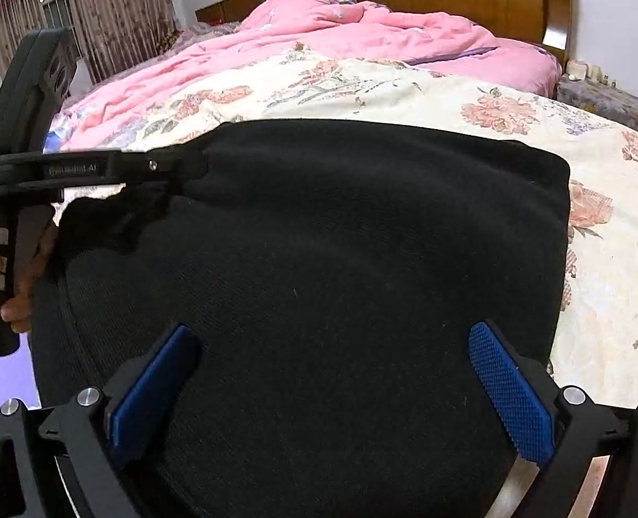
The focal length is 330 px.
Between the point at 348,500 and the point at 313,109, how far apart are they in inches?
15.28

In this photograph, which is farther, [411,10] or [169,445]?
[411,10]

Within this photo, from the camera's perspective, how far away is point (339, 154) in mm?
170

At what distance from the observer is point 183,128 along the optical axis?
420mm

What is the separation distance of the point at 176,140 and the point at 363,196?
357mm

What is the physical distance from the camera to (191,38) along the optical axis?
2.715 meters

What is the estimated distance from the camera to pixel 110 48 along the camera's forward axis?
9.272ft

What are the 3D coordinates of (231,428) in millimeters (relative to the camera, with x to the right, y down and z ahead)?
(-27, 52, 89)

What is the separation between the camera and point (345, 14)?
116.3 centimetres

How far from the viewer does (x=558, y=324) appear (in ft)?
0.436

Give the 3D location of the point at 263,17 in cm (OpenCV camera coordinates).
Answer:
(-30.3, -123.8, 134.7)

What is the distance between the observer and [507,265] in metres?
0.118

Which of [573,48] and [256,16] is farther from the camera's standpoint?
[256,16]

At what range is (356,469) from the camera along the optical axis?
8.0 cm

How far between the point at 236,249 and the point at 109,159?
0.287 ft

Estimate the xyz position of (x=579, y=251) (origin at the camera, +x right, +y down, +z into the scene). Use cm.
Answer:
(16.1, -0.2, 15.7)

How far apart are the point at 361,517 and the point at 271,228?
0.122 meters

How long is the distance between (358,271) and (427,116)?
0.842ft

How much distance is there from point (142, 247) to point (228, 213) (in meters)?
0.053

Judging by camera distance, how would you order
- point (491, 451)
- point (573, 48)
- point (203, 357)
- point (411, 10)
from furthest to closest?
1. point (411, 10)
2. point (573, 48)
3. point (203, 357)
4. point (491, 451)

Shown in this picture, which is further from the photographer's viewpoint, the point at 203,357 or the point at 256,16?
the point at 256,16

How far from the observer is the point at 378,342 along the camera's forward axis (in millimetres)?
107

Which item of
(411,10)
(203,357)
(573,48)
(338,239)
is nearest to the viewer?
(203,357)
